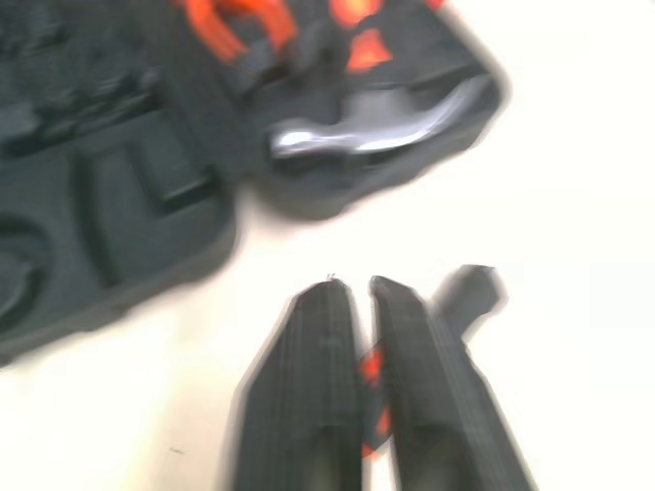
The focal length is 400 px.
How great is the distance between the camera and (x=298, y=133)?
17.8 cm

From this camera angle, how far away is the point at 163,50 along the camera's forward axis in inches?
8.16

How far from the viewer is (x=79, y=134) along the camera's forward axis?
0.189 metres

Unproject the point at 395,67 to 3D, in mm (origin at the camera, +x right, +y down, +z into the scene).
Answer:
(32, -88, 196)

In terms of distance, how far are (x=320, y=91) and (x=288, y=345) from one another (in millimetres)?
156

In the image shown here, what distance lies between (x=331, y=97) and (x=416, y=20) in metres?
0.066

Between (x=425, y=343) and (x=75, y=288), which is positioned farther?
(x=75, y=288)

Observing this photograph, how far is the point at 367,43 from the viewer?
8.09 inches

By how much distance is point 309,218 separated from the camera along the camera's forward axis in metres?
0.184

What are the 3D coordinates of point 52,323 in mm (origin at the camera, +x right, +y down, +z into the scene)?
(-102, 29, 147)

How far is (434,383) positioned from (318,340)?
0.019m

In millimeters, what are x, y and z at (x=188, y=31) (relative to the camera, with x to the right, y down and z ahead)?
(-74, -114, 211)

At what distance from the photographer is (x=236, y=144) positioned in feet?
0.598

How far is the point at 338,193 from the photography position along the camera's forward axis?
179 mm

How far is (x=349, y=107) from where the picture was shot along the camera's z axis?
7.37 inches

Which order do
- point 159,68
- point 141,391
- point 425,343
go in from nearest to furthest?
point 425,343
point 141,391
point 159,68

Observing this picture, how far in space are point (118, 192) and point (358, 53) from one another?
0.133 m

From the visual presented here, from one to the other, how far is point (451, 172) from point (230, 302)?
12.2cm

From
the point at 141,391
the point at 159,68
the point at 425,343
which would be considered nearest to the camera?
the point at 425,343

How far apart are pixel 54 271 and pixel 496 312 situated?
177 mm

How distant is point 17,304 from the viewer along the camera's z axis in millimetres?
149

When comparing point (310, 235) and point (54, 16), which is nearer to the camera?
point (310, 235)
